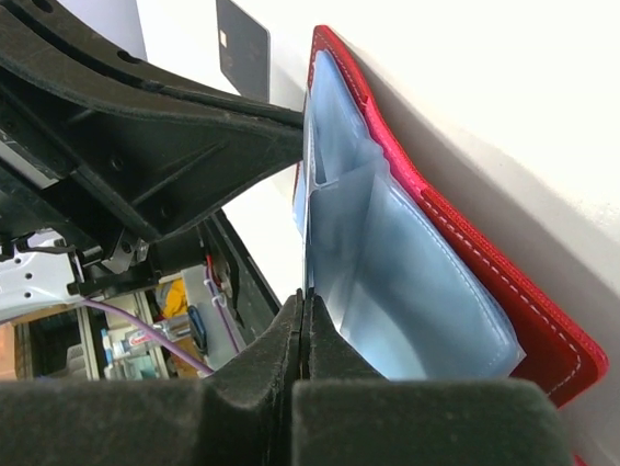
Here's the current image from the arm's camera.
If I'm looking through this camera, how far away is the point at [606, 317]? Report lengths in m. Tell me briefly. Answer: The depth is 0.097 meters.
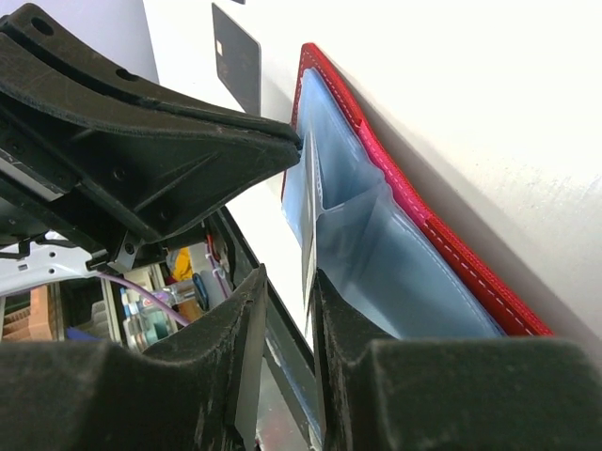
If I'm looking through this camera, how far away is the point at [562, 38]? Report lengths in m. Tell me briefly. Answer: The depth is 0.073 meters.
